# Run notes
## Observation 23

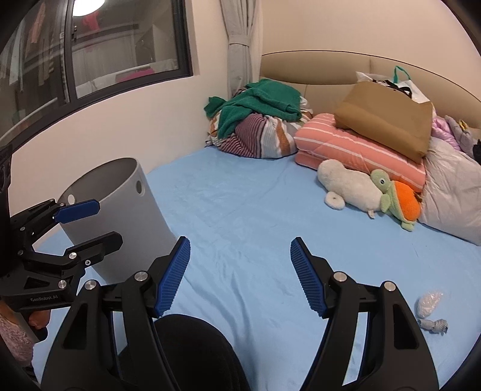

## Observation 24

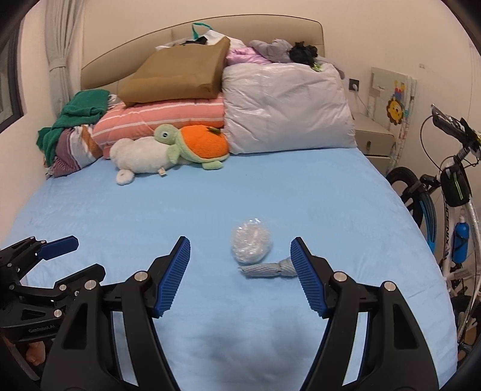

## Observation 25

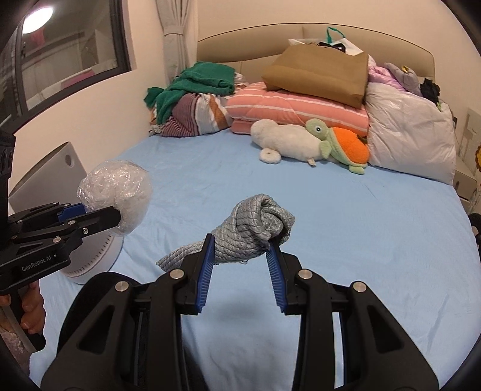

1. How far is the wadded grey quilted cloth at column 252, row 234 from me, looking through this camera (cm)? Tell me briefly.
10.9 centimeters, roughly.
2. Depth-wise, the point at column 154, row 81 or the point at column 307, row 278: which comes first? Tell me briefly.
The point at column 307, row 278 is closer to the camera.
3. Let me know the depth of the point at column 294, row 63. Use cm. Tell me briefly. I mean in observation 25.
61.1 centimeters, roughly.
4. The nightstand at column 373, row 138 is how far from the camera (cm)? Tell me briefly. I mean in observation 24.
85.1 centimeters from the camera.
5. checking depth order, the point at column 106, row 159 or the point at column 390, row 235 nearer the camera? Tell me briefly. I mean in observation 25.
That's the point at column 390, row 235.
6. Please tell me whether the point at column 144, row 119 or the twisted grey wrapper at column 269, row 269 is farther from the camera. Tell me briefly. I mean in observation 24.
The point at column 144, row 119, by depth.
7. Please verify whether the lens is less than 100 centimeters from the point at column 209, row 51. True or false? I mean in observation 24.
True.
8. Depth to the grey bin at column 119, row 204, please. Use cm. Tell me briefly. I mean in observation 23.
Close to 25.4 centimeters.
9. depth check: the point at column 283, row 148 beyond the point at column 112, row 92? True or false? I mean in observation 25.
False.
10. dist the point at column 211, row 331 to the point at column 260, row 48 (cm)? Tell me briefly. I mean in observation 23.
Estimated: 161.9 centimeters.
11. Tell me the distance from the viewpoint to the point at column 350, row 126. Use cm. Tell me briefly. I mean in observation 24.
It's about 55.6 centimeters away.
